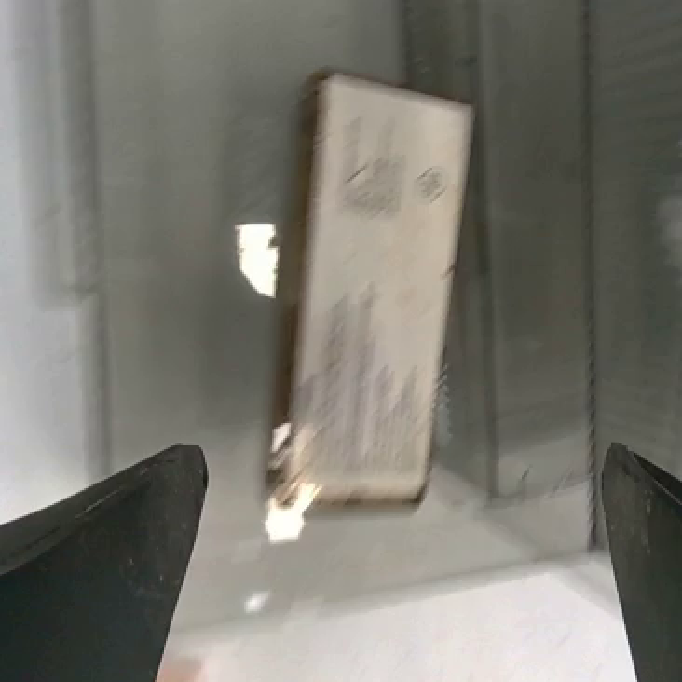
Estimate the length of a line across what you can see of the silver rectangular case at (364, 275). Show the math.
True span ~ 13.1 cm
Endpoints: (335, 503), (389, 86)
Span in the image = sqrt((389 - 335)**2 + (503 - 86)**2) = 420 px
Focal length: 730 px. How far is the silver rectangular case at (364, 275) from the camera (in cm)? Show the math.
Distance = focal length * true span / span in the image = 730 * 13.1 / 420 = 22.8 cm
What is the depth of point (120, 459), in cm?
26.3
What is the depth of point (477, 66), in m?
0.265
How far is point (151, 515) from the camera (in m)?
0.123
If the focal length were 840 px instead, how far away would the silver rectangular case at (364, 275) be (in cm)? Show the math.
Distance = focal length * true span / span in the image = 840 * 13.1 / 420 = 26.2 cm
